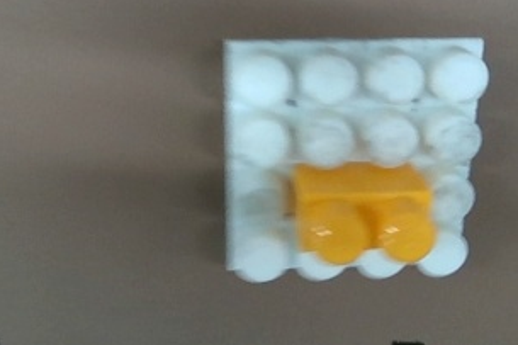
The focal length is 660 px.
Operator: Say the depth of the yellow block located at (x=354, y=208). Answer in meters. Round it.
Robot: The estimated depth of the yellow block located at (x=354, y=208) from the camera is 0.31 meters.
